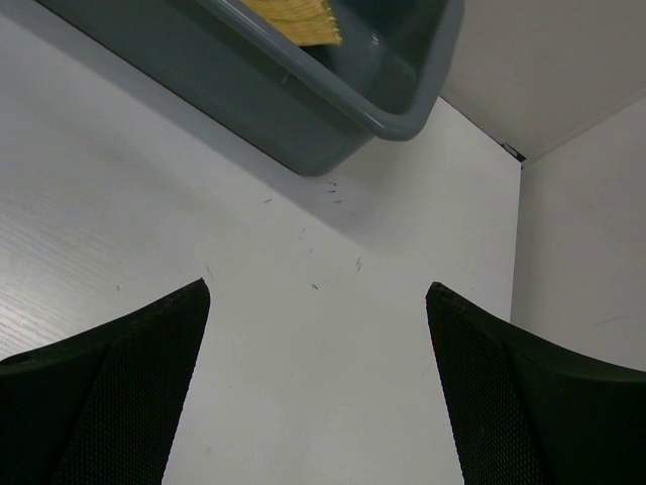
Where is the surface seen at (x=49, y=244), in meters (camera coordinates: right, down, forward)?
(-0.211, 0.003, 0.293)

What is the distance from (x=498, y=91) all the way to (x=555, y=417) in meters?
0.663

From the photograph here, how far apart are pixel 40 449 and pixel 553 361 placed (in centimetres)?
9.3

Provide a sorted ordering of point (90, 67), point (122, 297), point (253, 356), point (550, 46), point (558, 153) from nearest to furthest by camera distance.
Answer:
point (122, 297) < point (253, 356) < point (90, 67) < point (550, 46) < point (558, 153)

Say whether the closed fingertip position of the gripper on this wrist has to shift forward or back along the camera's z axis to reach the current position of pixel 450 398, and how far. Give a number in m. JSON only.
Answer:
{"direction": "back", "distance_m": 0.030}

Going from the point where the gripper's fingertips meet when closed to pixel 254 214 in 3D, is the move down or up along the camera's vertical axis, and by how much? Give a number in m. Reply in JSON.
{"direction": "up", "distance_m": 0.043}

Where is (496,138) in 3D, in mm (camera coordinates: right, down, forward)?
(284, -174, 683)

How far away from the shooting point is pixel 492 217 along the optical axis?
58.1 cm

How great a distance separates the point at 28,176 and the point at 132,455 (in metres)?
0.297

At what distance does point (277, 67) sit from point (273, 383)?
257 millimetres

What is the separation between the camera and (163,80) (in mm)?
383

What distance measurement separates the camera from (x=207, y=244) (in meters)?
0.353

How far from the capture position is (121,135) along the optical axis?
35.1 cm

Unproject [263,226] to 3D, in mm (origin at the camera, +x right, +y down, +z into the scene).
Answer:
(-66, -13, 388)

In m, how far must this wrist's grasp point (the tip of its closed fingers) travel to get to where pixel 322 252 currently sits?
0.262

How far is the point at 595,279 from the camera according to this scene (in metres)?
0.469

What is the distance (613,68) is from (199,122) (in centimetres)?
55.4

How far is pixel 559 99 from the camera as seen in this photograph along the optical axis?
60.0 centimetres

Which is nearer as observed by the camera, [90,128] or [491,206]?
[90,128]

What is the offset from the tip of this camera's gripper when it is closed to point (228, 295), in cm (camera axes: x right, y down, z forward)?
(-8.4, 3.0, 19.6)

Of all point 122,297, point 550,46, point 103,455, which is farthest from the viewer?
point 550,46

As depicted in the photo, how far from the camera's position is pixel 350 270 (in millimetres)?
420

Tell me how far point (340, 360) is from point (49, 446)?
323 millimetres

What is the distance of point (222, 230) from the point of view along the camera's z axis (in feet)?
1.197

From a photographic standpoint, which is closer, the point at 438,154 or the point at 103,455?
the point at 103,455

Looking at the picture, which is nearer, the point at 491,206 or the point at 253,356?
the point at 253,356

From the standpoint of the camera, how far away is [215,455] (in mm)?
294
